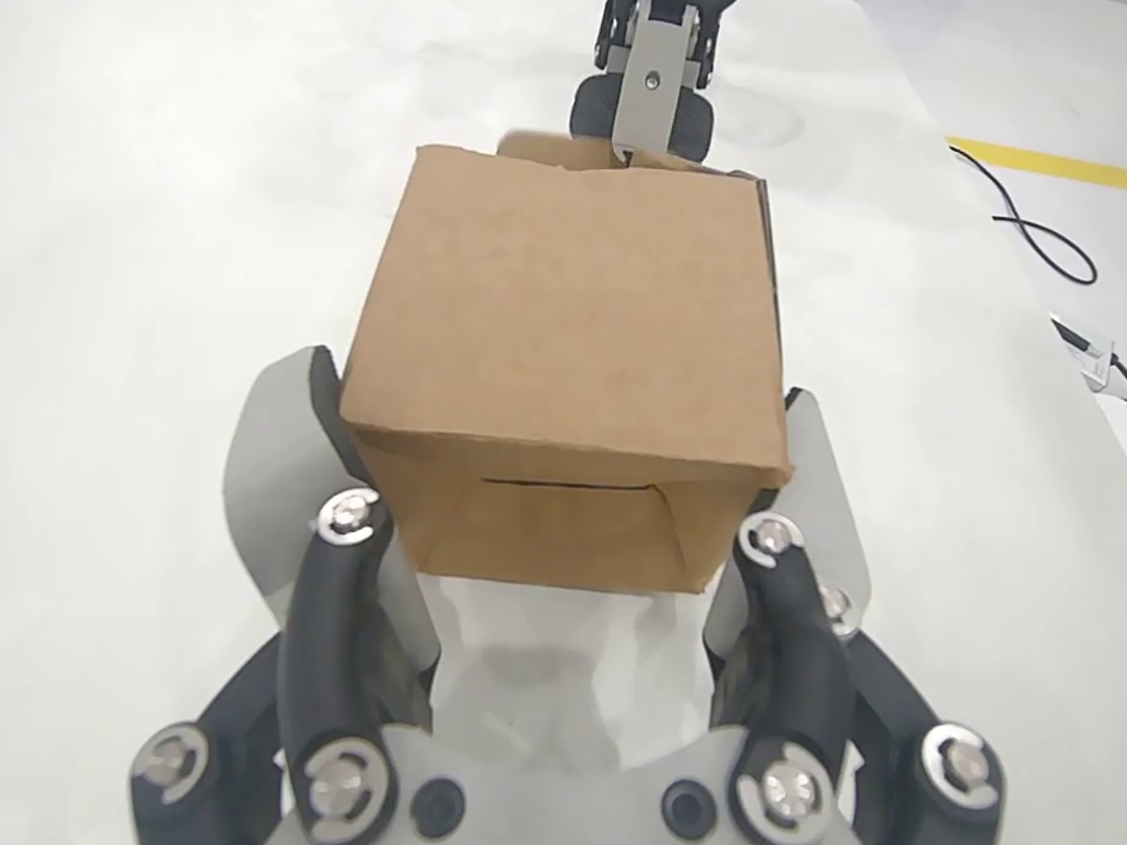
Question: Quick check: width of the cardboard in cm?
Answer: 8.0 cm

